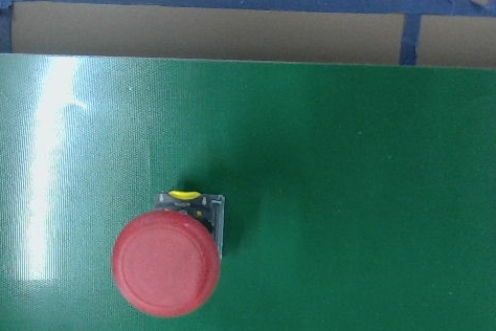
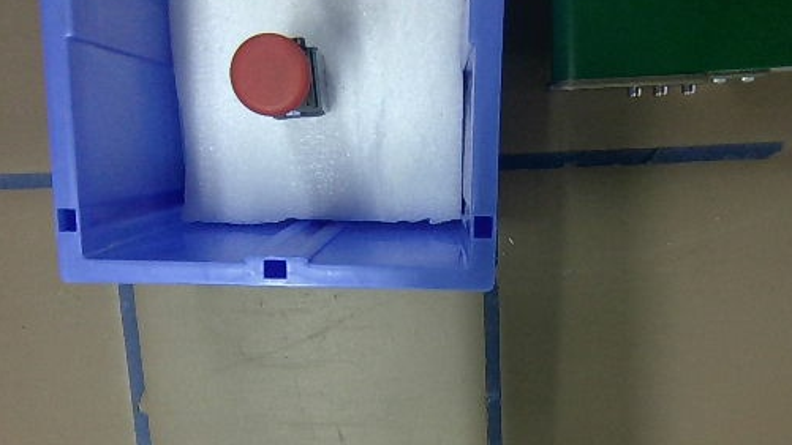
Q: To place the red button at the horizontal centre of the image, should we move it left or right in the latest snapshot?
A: right
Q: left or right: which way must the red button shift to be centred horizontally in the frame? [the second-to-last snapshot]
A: right
